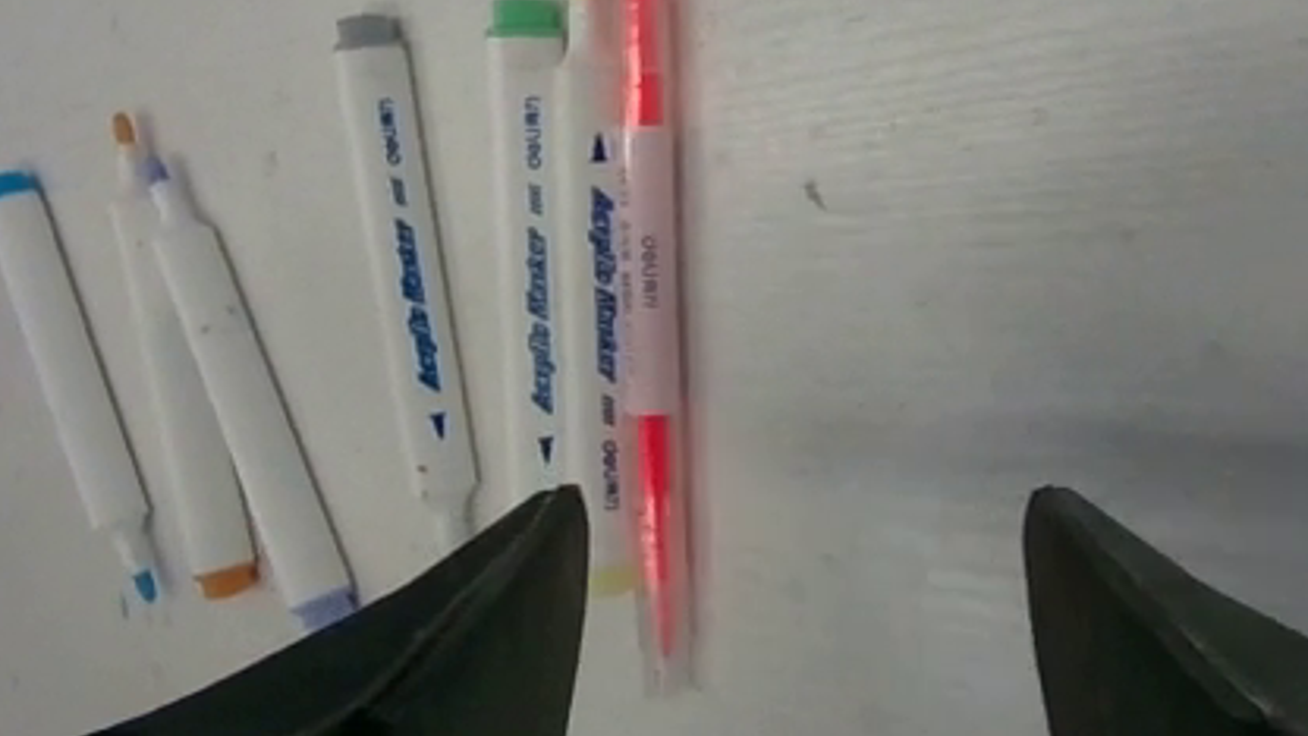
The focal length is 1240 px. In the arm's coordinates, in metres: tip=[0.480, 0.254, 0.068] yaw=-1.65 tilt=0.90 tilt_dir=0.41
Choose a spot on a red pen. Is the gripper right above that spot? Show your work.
Red pen: at (652, 341)
Where the gripper would land: (963, 407)
Error right in the picture: about -0.056 m
Error up in the picture: about 0.007 m
Picture right, in the arm's axes = (cos(yaw), sin(yaw)) = (cos(-1.65), sin(-1.65)) = (-0.079, -0.997)
Picture up, in the arm's axes = (-sin(yaw), cos(yaw)) = (0.997, -0.079)
Move = error right * picture right + error up * picture up = -0.056 * (-0.079, -0.997) + 0.007 * (0.997, -0.079) = (0.011, 0.055) m
Target = tip + move = (0.480, 0.254) + (0.011, 0.055) = (0.491, 0.309) m
Length of the move = sqrt(0.011^2 + 0.055^2) = 0.056 m
Lined up (within 0.02 m)? 0.056 >= 0.02, so no
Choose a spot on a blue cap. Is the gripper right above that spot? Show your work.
Blue cap: at (4, 184)
Where the gripper would land: (963, 407)
Error right in the picture: about -0.252 m
Error up in the picture: about 0.033 m
Picture right, in the arm's axes = (cos(yaw), sin(yaw)) = (cos(-1.65), sin(-1.65)) = (-0.079, -0.997)
Picture up, in the arm's axes = (-sin(yaw), cos(yaw)) = (0.997, -0.079)
Move = error right * picture right + error up * picture up = -0.252 * (-0.079, -0.997) + 0.033 * (0.997, -0.079) = (0.053, 0.249) m
Target = tip + move = (0.480, 0.254) + (0.053, 0.249) = (0.533, 0.503) m
Length of the move = sqrt(0.053^2 + 0.249^2) = 0.255 m
Lined up (within 0.02 m)? 0.255 >= 0.02, so no
